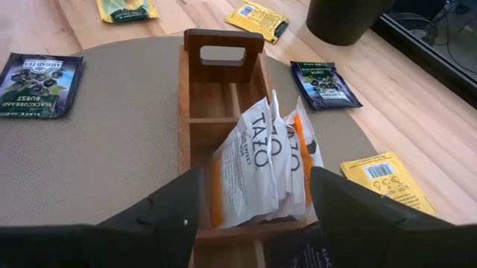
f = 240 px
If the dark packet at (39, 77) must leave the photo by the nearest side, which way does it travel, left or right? left
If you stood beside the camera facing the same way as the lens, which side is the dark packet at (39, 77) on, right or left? left
